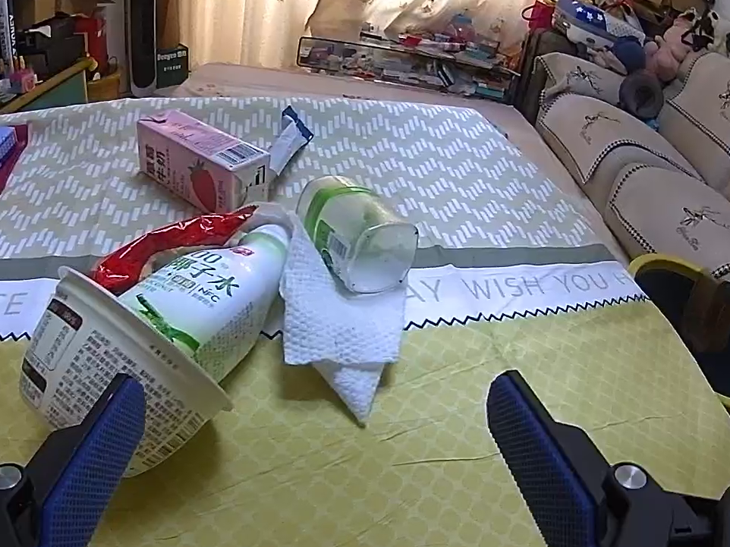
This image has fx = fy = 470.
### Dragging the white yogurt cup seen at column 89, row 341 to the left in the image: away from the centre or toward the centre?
Away from the centre.

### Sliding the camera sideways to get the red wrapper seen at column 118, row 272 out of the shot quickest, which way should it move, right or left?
Right.

